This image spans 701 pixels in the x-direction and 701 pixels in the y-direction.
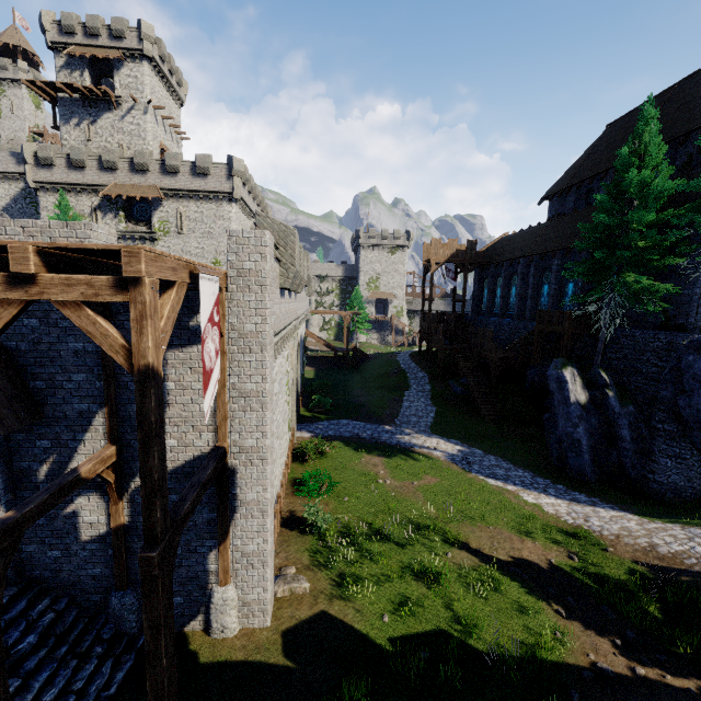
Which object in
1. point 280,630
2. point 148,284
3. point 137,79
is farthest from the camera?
point 137,79

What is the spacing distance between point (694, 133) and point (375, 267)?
53.1 metres

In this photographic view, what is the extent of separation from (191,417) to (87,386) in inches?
101

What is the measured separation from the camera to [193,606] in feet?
31.6

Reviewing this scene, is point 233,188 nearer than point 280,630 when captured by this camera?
No

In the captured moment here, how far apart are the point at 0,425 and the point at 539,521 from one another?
1866 cm

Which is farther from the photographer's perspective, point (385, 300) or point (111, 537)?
point (385, 300)

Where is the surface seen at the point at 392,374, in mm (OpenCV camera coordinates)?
(4602, 2570, 38250)

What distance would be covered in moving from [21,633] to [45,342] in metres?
6.78

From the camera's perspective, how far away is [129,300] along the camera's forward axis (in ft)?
15.5

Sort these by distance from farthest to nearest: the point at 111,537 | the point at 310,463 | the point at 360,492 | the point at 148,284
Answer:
1. the point at 310,463
2. the point at 360,492
3. the point at 111,537
4. the point at 148,284

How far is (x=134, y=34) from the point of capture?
1522 inches

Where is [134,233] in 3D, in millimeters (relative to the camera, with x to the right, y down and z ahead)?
(-22566, -12168, 36562)

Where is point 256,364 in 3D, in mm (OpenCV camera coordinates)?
(-2363, 345, 8844)

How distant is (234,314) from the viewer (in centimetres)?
862

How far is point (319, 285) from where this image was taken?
7350 cm

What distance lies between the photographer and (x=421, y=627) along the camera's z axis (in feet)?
33.0

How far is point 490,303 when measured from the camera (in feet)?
129

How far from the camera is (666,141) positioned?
2205 cm

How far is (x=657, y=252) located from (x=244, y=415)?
20.3m

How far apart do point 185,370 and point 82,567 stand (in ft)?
19.7

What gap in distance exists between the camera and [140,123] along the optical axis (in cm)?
4038

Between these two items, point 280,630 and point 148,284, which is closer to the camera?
point 148,284
